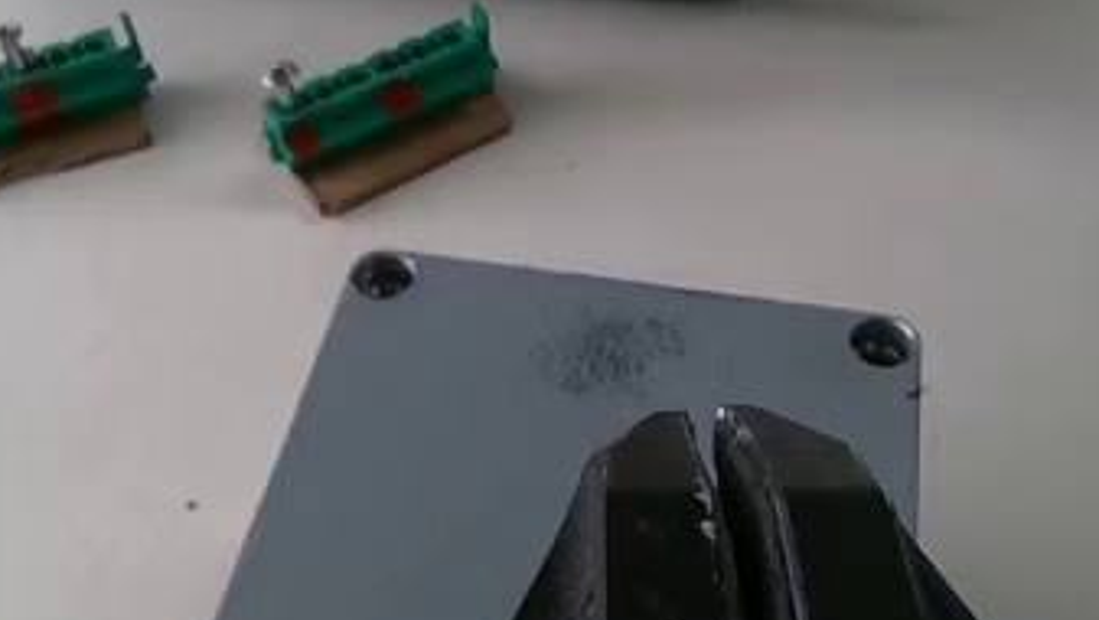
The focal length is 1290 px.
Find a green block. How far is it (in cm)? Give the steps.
Location: (353, 109)
Opposite edges: (267, 145), (487, 45)
Span in pixels = sqrt((487 - 267)**2 + (145 - 45)**2) = 242 px
Actual span ~ 4.7 cm
Depth = focal length * actual span / span in pixels = 1290 * 4.7 / 242 = 25.1 cm
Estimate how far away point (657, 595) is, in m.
0.07
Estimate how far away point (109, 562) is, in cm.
20.1
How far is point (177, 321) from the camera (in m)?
0.23
